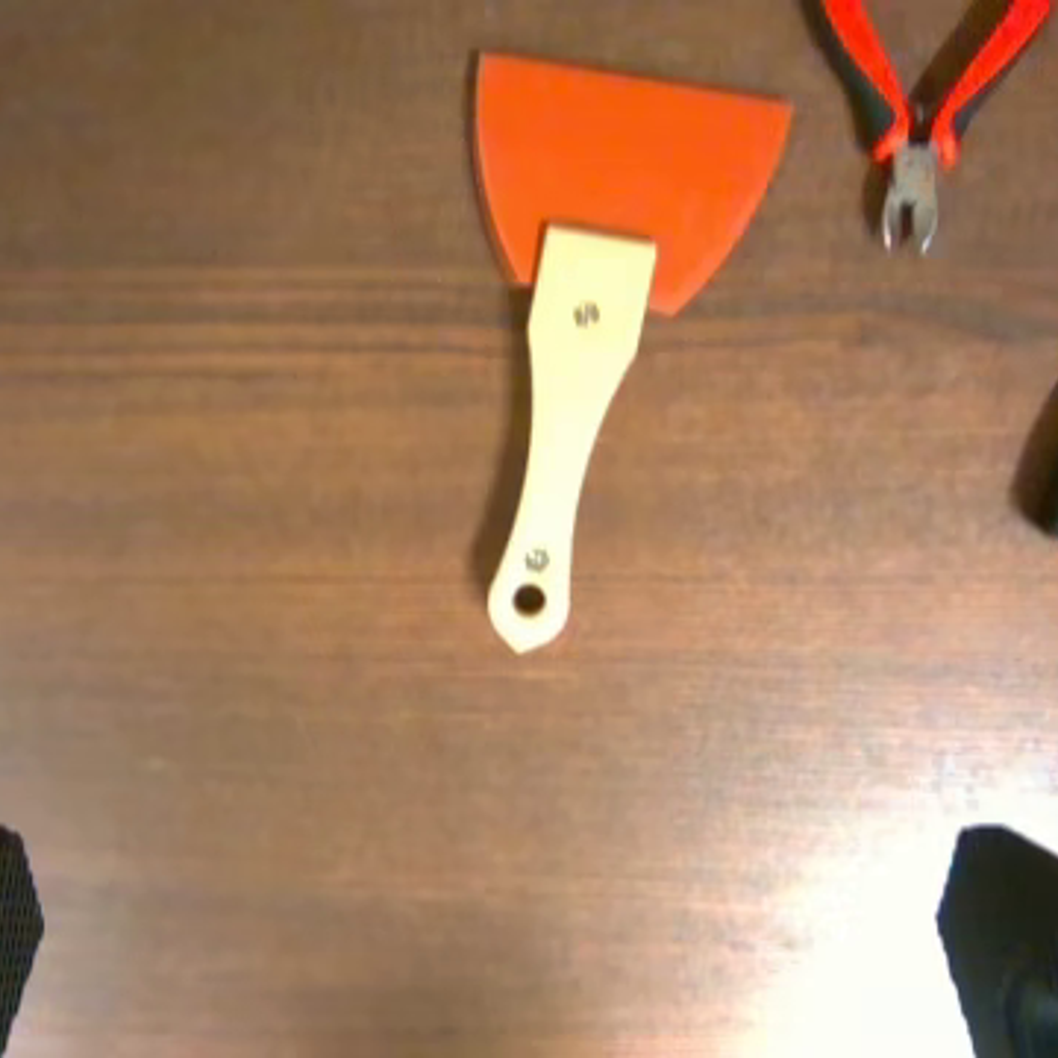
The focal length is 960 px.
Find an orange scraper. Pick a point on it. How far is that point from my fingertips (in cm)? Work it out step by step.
Where the fingertips would meet: at (474, 876), depth: about 9.5 cm
Orange scraper: at (624, 160), depth: about 29.5 cm
Ahead = object depth - fingertip depth = 29.5 - 9.5 = 20.0 cm
Right of the fingertips: about 4.6 cm
Down from the fingertips: about -14.8 cm
Total distance = sqrt(ahead^2 + right^2 + down^2) = sqrt(20.0^2 + 4.6^2 + (-14.8)^2) = 25.3 cm
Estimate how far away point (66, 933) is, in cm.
33.3
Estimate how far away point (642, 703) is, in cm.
30.8
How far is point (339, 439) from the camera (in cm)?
31.6
